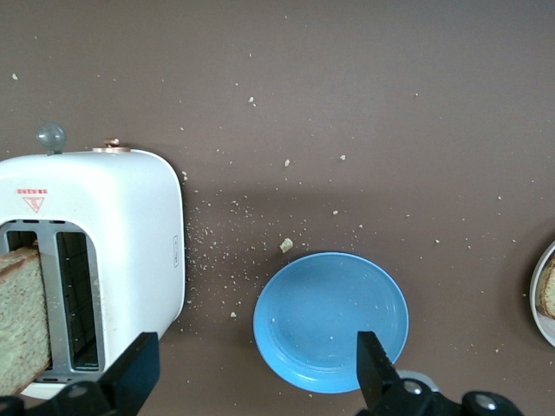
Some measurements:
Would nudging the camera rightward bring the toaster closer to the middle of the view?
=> no
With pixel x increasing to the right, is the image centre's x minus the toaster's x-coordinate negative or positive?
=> positive
